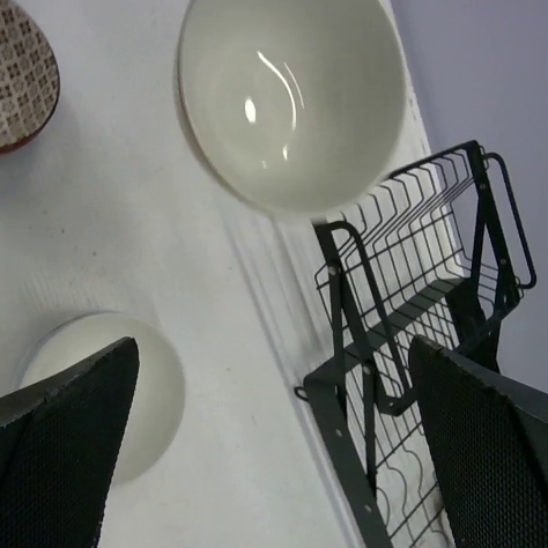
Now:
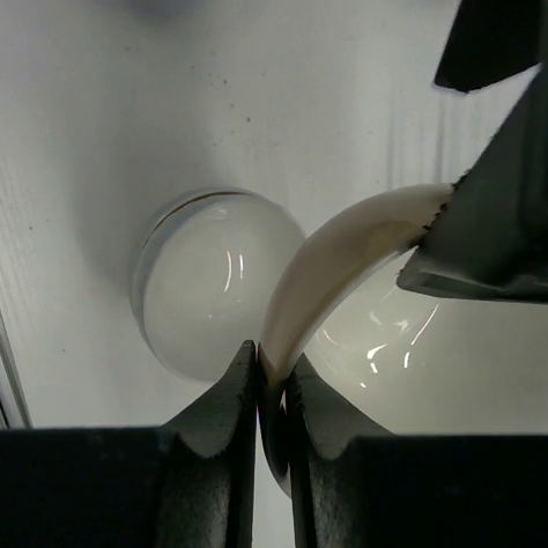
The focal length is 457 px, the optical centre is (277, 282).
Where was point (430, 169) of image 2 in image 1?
[272, 244]
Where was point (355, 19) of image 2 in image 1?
[159, 153]
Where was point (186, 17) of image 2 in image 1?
[12, 193]
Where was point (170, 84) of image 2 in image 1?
[13, 248]
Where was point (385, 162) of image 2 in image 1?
[229, 251]
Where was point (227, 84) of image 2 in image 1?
[64, 233]
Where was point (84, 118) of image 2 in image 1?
out of view
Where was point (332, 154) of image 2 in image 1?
[179, 259]
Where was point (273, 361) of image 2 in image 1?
on the gripper
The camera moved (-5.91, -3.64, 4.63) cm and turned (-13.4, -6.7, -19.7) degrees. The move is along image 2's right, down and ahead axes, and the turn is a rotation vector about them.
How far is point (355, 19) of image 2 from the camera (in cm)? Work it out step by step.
Same point in image 1: (159, 153)
Lens distortion: small
Corrected for the turn = (159, 153) rotated by (13.4, 6.7, 19.7) degrees = (278, 5)
Shift in x = 278 − 355 = -77 px
Pixels from centre = 278 − 277 = 1 px
Depth = (focal length × move right − pixels from centre × move ahead) / shift = (457 × (-5.91) − 1 × 4.63) / (-77) = (-2700.87 − 4.63) / (-77) = -2705.5 / (-77) = 35.1 cm
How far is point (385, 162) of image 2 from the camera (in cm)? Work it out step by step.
Same point in image 1: (229, 251)
Lens distortion: small
Corrected for the turn = (229, 251) rotated by (13.4, 6.7, 19.7) degrees = (313, 136)
Shift in x = 313 − 385 = -72 px
Pixels from centre = 313 − 277 = 36 px
Depth = (focal length × move right − pixels from centre × move ahead) / shift = (457 × (-5.91) − 36 × 4.63) / (-72) = (-2700.87 − 166.68) / (-72) = -2867.55 / (-72) = 39.8 cm
